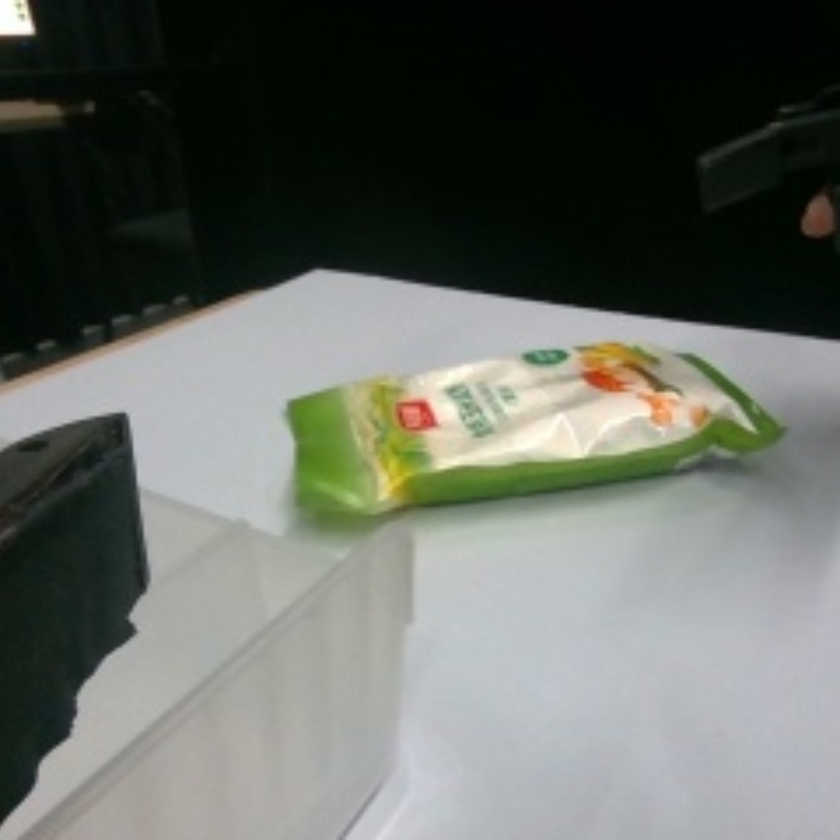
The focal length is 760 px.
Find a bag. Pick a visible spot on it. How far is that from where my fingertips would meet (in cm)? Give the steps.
Where the fingertips would meet: at (509, 471), depth ~ 11.4 cm
Bag: at (526, 421), depth ~ 35.3 cm
Forward = object depth - fingertip depth = 35.3 - 11.4 = 23.9 cm
Right of the fingertips ~ 2.8 cm
Down from the fingertips ~ -0.7 cm
Total distance = sqrt(forward**2 + right**2 + down**2) = sqrt(23.9**2 + 2.8**2 + (-0.7)**2) = 24.1 cm
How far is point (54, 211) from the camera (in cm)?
234.5
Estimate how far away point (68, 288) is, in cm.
245.5
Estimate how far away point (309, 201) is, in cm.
147.4
